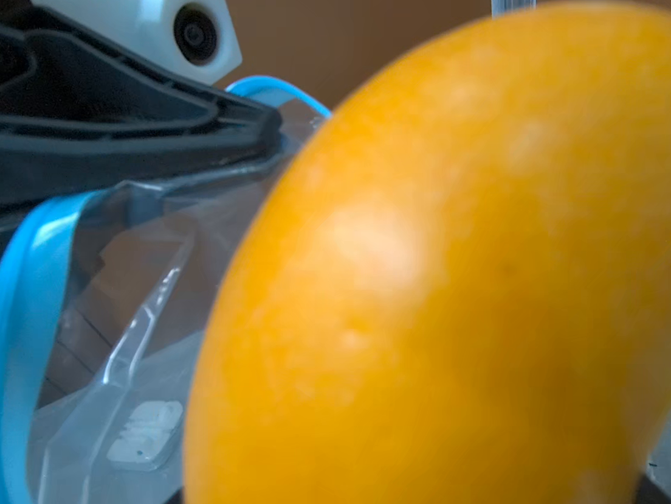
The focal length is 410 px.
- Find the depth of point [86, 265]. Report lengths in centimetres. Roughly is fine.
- Around 11 centimetres
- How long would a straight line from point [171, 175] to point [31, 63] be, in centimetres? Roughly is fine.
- Around 5 centimetres
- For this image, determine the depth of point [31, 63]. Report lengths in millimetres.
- Around 118 millimetres
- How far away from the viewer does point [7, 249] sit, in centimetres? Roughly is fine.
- Around 10 centimetres
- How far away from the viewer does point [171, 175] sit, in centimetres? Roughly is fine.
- Around 10 centimetres
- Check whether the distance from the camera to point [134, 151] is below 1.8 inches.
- No
